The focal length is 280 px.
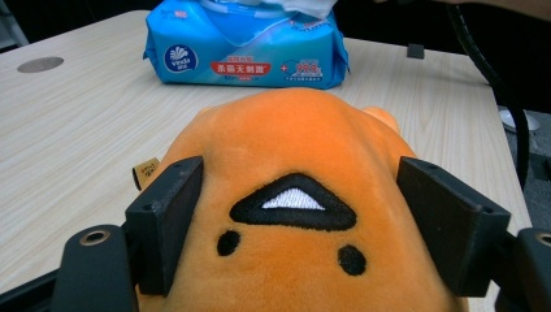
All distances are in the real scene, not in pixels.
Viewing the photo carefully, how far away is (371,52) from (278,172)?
0.358 meters

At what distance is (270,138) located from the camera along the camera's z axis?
0.083 meters

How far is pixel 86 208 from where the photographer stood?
18.5cm

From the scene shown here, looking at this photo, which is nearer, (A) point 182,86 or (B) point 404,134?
(B) point 404,134

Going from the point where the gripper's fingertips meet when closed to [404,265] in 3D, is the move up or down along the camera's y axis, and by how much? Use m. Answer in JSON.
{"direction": "down", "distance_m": 0.020}

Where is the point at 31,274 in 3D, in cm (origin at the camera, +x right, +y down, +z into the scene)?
(-13.2, 6.4, 15.2)

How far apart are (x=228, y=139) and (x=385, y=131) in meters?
0.067

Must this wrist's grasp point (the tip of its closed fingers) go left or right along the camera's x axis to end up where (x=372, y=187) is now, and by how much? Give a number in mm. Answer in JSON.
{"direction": "right", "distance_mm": 17}

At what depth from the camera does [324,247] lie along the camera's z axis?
7.2 cm

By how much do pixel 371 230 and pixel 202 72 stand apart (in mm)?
263

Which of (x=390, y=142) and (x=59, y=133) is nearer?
(x=390, y=142)

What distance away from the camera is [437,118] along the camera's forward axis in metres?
0.263

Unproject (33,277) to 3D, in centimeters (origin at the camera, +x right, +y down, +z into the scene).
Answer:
(-13.0, 6.5, 15.1)

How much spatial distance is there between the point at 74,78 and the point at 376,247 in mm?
381

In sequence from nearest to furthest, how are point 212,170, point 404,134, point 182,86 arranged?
point 212,170 → point 404,134 → point 182,86

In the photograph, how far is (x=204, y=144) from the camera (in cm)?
9.3

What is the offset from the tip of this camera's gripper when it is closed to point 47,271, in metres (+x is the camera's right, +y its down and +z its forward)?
(-0.135, 0.056, 0.040)

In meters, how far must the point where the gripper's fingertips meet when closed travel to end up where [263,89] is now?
0.204

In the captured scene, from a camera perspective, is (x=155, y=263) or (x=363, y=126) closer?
(x=155, y=263)

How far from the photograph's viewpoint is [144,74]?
33.1 centimetres

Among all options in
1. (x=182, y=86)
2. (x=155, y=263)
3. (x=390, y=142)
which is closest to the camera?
(x=155, y=263)

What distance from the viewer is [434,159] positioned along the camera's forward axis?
221 millimetres

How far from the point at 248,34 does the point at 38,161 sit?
0.681 ft

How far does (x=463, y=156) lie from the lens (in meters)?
0.224

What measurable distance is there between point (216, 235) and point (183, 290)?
0.015m

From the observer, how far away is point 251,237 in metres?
0.074

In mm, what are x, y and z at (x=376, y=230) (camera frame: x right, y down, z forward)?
(26, 19, 73)
